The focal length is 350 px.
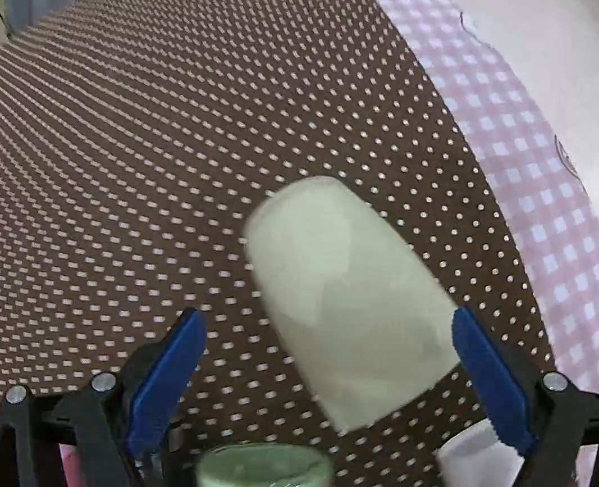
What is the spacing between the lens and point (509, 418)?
0.07 meters

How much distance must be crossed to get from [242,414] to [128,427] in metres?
0.10

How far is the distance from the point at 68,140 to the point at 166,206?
4.59 inches

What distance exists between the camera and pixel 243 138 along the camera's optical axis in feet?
0.67

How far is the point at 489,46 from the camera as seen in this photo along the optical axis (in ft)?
0.76

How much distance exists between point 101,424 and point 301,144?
179 mm

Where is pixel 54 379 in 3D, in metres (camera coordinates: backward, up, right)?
(-0.164, -0.088, -0.155)

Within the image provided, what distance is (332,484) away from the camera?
14.6cm

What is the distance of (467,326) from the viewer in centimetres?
9.9

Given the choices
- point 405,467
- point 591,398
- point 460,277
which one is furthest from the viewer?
point 460,277

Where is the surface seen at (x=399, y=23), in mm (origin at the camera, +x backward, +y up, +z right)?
(-235, 182, 80)

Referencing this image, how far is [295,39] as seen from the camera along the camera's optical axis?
23.1 centimetres

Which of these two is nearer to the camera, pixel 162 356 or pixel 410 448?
pixel 162 356

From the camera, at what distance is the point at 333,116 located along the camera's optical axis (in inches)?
8.15

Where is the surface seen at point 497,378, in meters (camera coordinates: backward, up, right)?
(-0.077, -0.037, 0.052)

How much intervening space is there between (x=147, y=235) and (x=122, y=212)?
0.086 feet

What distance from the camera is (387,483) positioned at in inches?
5.69

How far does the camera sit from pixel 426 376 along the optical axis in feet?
0.47

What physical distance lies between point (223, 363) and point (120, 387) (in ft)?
0.32

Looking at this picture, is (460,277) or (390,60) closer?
(460,277)

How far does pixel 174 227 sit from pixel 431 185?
152 mm

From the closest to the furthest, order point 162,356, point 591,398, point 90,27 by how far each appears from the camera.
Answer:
1. point 591,398
2. point 162,356
3. point 90,27

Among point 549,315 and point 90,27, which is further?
point 90,27
